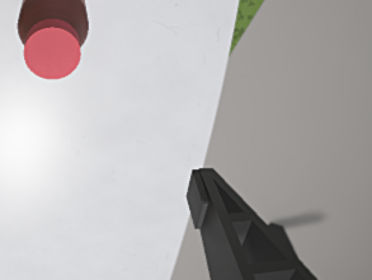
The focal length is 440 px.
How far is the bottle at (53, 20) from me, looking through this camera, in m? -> approx. 0.213 m
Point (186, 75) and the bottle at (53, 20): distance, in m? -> approx. 0.191 m
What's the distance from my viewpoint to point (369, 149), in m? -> approx. 1.869 m
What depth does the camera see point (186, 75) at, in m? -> approx. 0.391 m
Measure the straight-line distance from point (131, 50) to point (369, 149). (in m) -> approx. 1.750 m
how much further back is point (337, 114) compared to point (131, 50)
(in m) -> approx. 1.327 m
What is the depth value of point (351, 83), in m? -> approx. 1.619 m
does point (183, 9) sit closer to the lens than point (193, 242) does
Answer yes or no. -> yes
